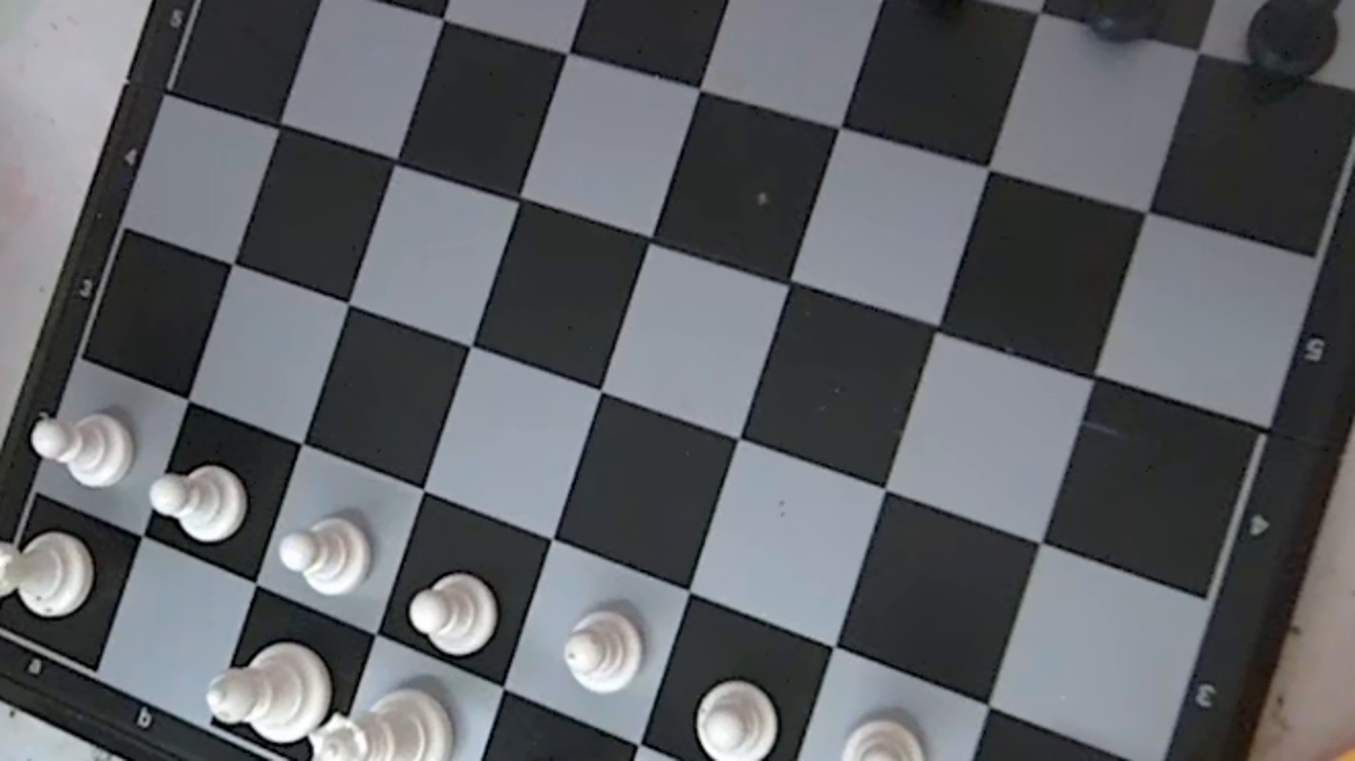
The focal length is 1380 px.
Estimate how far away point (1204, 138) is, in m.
0.274
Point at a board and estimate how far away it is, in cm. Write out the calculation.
Location: (759, 300)
Opposite edges: (132, 66), (1335, 462)
Span in pixels = √((1335 - 132)² + (462 - 66)²) = 1267 px
Physical span ≈ 28.1 cm
Distance = focal length · physical span / span in pixels = 1380 · 28.1 / 1267 = 30.6 cm
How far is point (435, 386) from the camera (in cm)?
31.0
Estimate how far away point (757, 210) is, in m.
0.295
